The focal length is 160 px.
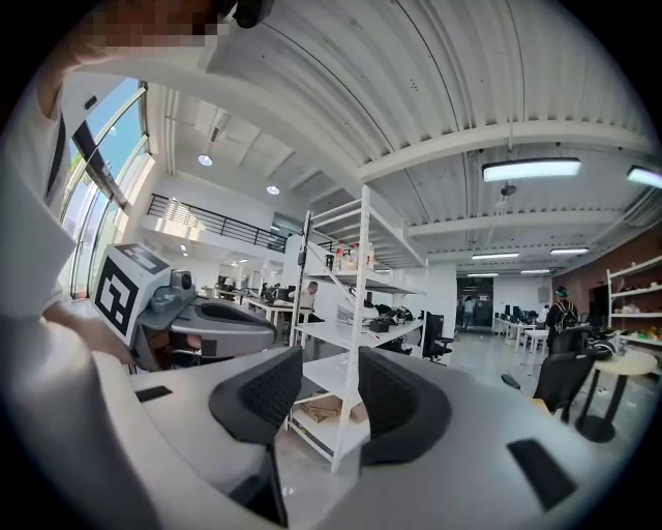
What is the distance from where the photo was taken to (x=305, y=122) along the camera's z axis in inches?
45.26

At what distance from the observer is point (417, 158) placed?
4.154ft

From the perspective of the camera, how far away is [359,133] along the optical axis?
4.240 ft

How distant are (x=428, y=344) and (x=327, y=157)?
3.28 metres

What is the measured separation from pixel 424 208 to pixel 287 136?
231.3 centimetres

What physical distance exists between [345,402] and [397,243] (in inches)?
51.98

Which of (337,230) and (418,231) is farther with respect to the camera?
(418,231)

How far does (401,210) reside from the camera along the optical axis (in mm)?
2515

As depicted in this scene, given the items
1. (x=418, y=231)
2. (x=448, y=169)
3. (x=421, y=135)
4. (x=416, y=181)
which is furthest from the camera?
(x=418, y=231)

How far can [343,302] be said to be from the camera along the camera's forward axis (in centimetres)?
165.5

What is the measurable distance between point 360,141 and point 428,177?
1004 mm

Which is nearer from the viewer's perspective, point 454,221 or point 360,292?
point 360,292

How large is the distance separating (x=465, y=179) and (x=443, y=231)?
1231 millimetres

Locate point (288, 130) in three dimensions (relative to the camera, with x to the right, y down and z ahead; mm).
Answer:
(-365, -1232, 1120)

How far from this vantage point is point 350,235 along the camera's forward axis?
1394mm

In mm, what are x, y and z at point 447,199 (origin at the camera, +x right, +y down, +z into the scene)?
(1806, -1060, 1957)

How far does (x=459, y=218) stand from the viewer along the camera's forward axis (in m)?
2.35

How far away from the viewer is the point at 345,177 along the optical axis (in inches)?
65.97

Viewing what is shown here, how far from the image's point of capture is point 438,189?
182.5cm

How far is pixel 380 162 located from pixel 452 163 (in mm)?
869

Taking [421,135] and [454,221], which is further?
[454,221]

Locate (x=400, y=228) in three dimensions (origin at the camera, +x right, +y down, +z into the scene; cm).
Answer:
(130.6, -73.5, 267.0)

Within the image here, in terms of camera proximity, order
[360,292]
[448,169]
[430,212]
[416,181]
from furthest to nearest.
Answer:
[430,212] > [416,181] > [448,169] > [360,292]
